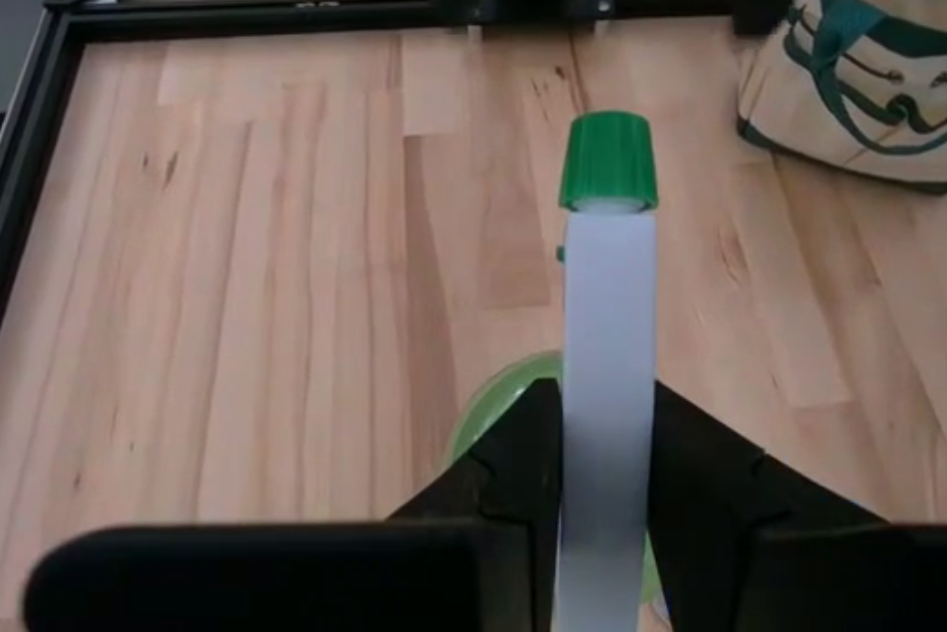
**Across the image, toward the bag at [915, 68], which way does the green nozzle cap at [610, 150] need to go? Left or right?**
right

**The green nozzle cap at [610, 150] stays put while the bag at [915, 68] is moved to it. Is that move closer to the camera or farther from the camera?**
closer

